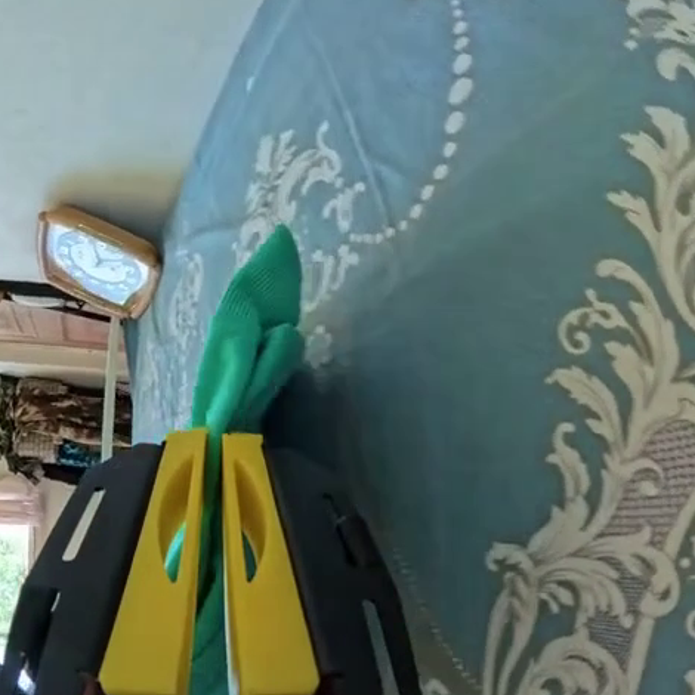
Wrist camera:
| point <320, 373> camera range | 314mm |
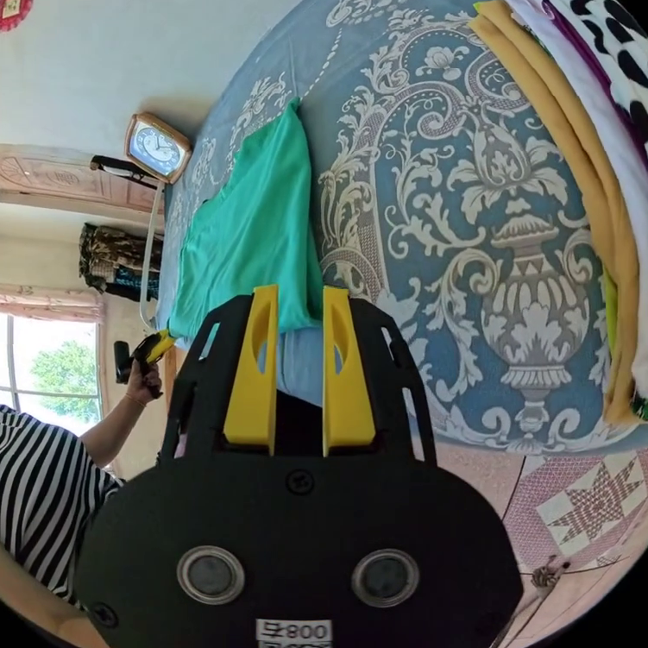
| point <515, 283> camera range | 118mm |
